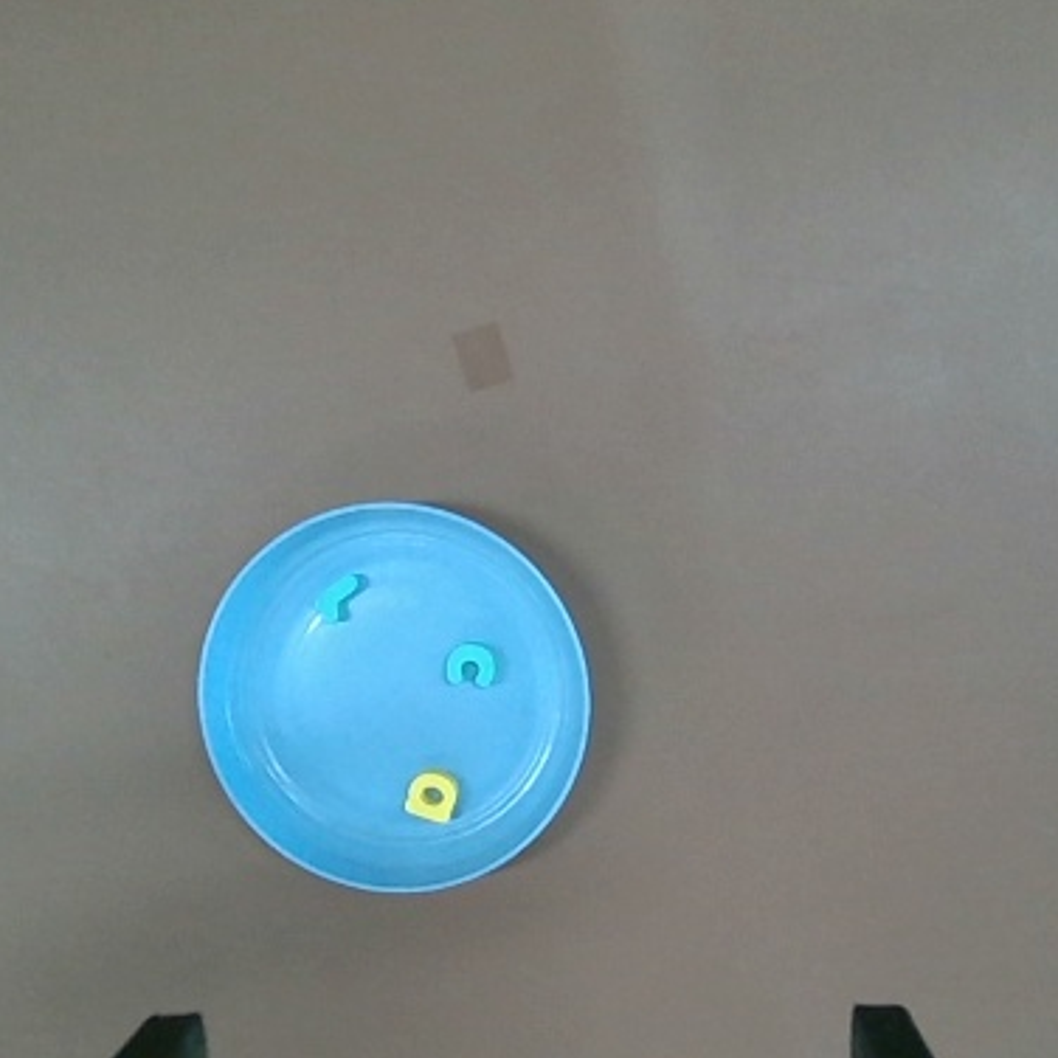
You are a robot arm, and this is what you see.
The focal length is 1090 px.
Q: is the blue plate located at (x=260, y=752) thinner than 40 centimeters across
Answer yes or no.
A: Yes
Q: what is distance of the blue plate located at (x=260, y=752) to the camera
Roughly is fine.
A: 56 centimeters
